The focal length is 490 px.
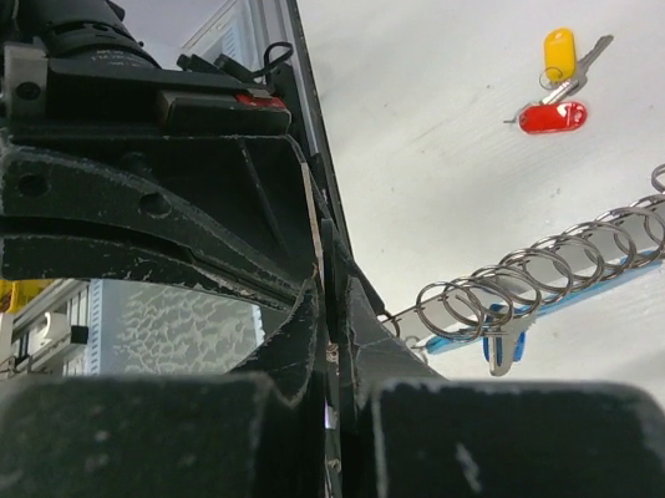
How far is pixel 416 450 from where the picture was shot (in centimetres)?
3.2

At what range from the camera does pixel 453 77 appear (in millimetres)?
438

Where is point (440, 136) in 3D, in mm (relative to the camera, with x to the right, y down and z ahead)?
(97, -102, 433)

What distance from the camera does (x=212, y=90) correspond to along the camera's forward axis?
6.79 inches

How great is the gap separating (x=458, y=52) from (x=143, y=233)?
37.8 centimetres

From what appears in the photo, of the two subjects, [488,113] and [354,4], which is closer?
[488,113]

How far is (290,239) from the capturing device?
168 millimetres

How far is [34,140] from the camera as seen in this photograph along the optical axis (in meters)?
0.131

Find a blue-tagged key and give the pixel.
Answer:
(498, 351)

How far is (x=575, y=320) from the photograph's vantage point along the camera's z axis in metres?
0.329

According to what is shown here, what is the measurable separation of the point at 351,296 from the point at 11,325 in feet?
3.336

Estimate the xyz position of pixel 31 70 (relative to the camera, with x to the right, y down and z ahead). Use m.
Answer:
(-0.082, -0.049, 0.131)

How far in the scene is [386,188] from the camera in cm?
46.1

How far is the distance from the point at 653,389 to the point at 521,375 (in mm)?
81

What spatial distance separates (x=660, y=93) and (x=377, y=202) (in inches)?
9.38

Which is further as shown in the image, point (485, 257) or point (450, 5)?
point (450, 5)

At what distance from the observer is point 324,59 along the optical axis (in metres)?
0.562

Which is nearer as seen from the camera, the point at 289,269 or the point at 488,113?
the point at 289,269
